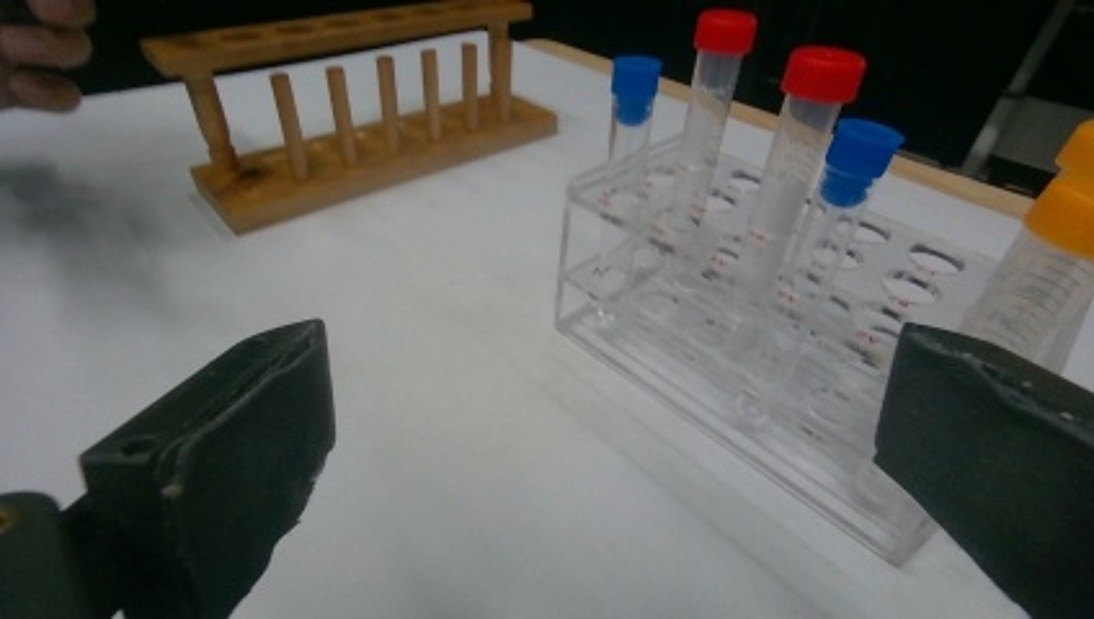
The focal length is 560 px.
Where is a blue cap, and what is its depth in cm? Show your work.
Location: (636, 70)
Opposite edges: (636, 58), (636, 122)
Size in the image = 122 − 58 = 64 px
Actual size ≈ 2.0 cm
Distance from the camera = focal length × actual size ÷ size in the image = 560 × 2.0 ÷ 64 = 17.5 cm
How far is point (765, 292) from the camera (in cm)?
17.1
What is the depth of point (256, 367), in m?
0.069
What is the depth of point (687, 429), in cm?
21.5
